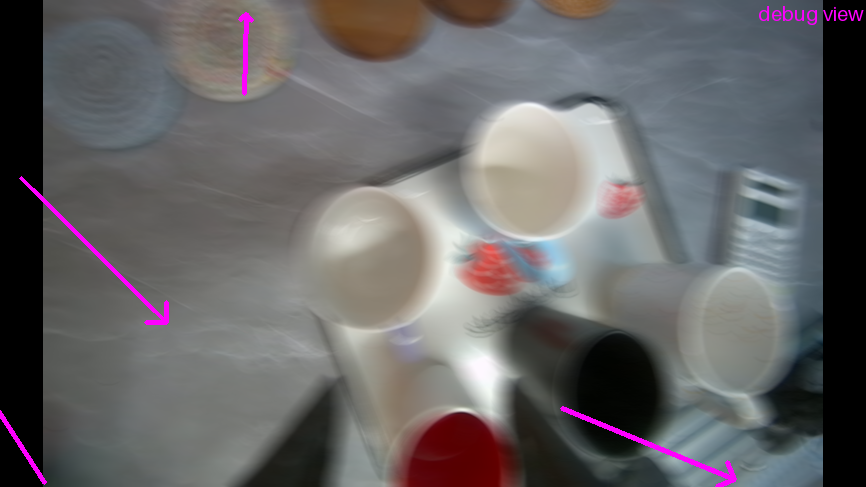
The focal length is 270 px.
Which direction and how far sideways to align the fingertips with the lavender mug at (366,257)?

left by 5.1 cm

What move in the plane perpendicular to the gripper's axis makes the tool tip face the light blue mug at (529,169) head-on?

right by 9.2 cm, up by 3.4 cm

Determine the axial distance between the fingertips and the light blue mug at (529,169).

around 16.9 cm

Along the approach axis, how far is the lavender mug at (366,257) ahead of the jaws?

around 16.3 cm

